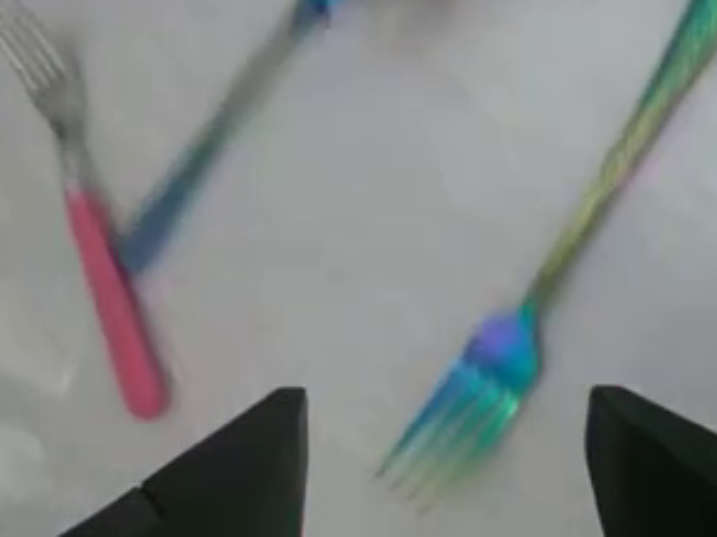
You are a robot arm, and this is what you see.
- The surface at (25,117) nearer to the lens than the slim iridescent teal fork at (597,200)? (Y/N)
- N
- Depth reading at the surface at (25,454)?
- Estimated at 14.5 in.
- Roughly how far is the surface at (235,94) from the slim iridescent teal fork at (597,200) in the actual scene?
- ~5.6 in
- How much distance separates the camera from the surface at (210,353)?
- I'd say 12.2 in.
